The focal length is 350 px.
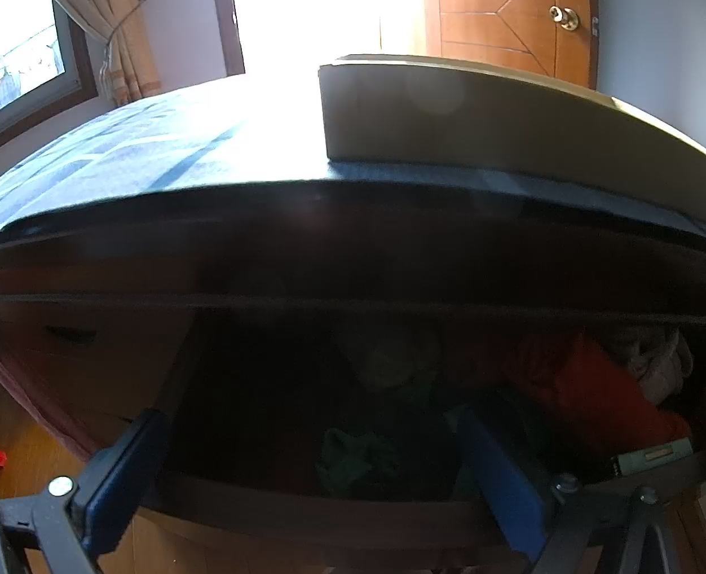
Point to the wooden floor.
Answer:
(38, 469)

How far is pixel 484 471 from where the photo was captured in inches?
3.53

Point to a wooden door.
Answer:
(507, 1)

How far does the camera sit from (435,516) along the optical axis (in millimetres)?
90

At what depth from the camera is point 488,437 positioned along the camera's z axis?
0.093 m

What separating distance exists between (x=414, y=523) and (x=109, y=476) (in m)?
0.090

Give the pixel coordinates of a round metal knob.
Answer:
(566,18)

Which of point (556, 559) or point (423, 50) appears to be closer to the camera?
point (556, 559)

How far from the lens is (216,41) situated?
0.906 meters

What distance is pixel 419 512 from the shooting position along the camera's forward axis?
0.092 meters

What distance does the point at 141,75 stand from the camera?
2.805ft

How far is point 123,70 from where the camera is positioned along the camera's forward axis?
31.30 inches

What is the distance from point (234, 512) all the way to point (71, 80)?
1436 millimetres

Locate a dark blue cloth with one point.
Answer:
[106,153]

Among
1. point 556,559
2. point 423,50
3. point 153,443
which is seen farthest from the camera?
point 423,50

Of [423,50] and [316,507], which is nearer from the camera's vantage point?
[316,507]

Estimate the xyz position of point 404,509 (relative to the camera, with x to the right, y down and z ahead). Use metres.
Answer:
(0.018, 0.070, 0.093)

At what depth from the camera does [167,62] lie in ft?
2.997

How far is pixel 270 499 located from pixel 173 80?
4.374 ft

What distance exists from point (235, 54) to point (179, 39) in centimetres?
22.0

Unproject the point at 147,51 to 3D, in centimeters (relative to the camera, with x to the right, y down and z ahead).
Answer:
(-66.7, -84.0, 83.5)
